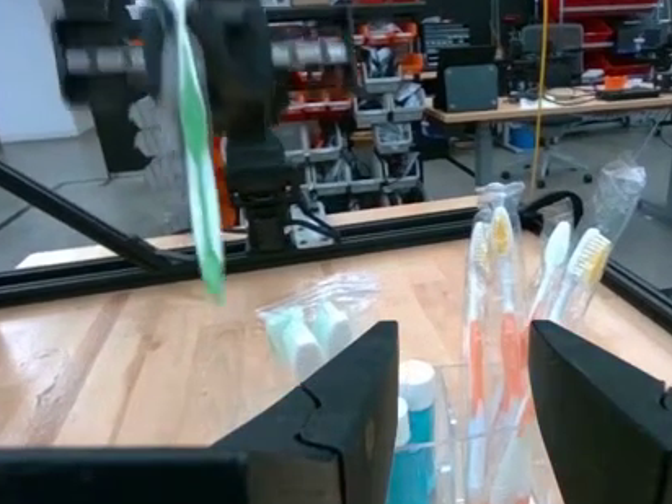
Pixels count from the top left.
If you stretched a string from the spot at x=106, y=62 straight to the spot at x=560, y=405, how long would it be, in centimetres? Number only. 35.1
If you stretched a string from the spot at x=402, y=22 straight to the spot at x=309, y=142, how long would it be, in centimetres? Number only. 65.8
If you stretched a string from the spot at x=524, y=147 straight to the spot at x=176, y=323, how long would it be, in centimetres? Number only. 361.4
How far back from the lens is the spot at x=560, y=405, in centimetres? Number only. 8.4
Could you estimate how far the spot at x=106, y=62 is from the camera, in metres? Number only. 0.350
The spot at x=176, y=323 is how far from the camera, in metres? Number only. 0.594
